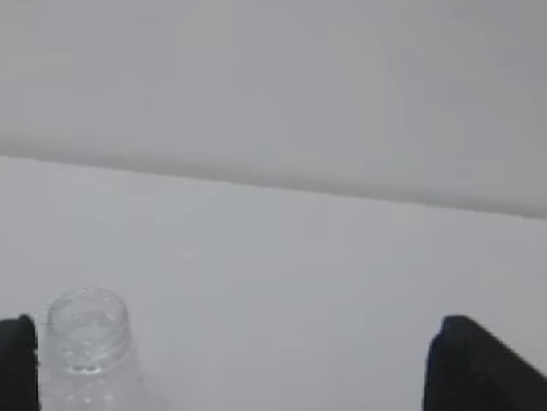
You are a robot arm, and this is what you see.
Input: What's the camera's distance to the spot at pixel column 38, row 140?
Output: 0.644 m
Input: What's the camera's distance to the spot at pixel column 393, row 323?
Output: 0.512 m
Input: What's the camera's distance to the spot at pixel column 215, row 282?
Output: 0.533 m
Input: What's the camera's distance to the spot at pixel column 284, row 373?
Output: 0.471 m
Input: What's the camera's distance to the spot at pixel column 202, row 62?
Output: 0.582 m
Input: What's the camera's distance to the spot at pixel column 161, row 9?
Output: 0.558 m
